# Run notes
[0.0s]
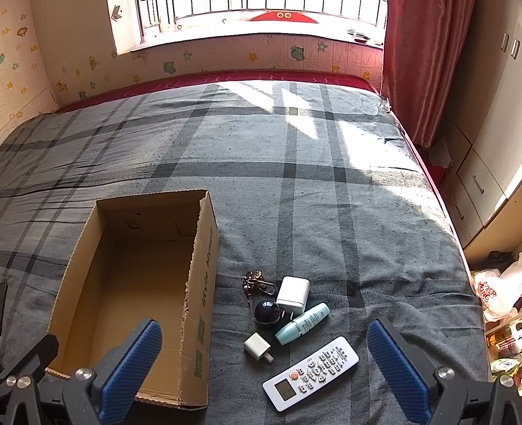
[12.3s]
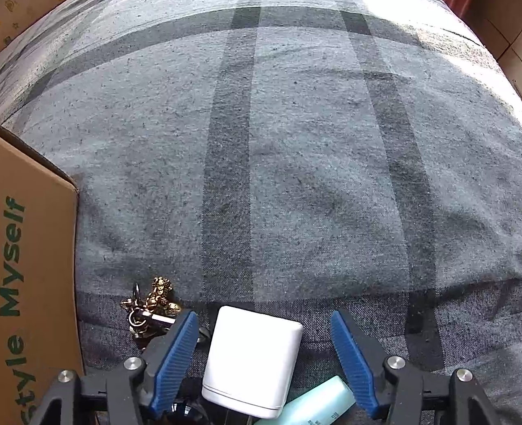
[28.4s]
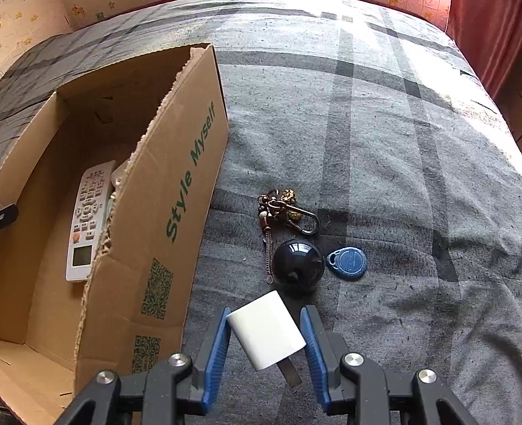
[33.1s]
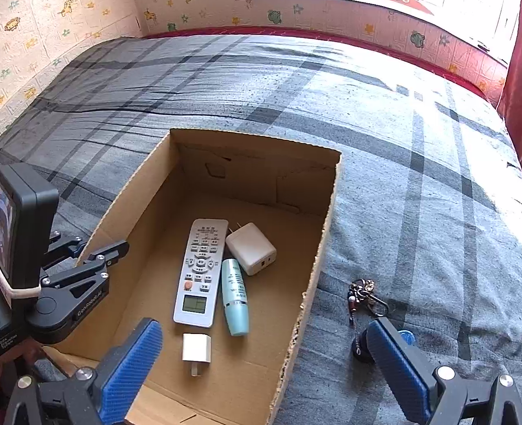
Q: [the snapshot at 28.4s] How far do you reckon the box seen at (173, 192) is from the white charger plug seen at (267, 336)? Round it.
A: 4 inches
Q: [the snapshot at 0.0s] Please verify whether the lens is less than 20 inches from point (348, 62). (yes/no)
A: no
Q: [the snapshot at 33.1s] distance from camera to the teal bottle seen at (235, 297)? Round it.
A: 10 inches
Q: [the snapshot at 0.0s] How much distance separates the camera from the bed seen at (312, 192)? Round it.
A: 21 inches
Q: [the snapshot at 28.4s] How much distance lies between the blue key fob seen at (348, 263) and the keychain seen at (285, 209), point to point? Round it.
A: 3 inches
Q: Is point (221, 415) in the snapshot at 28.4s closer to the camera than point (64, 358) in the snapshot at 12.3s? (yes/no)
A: no
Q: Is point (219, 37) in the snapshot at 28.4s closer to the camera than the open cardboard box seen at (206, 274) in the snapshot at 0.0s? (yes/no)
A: no
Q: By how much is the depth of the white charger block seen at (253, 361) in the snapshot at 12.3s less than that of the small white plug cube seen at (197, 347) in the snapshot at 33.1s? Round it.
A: 5 inches
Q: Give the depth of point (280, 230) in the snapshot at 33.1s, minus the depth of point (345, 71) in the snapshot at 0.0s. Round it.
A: -33 inches
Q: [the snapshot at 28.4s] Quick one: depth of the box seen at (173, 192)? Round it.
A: 6 inches
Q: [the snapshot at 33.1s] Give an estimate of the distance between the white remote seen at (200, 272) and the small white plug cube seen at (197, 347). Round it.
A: 3 inches
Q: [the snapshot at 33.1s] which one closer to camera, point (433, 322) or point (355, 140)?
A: point (433, 322)
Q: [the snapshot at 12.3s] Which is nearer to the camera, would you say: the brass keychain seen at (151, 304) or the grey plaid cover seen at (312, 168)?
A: the brass keychain
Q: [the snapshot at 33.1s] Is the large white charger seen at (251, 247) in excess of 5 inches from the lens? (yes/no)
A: yes
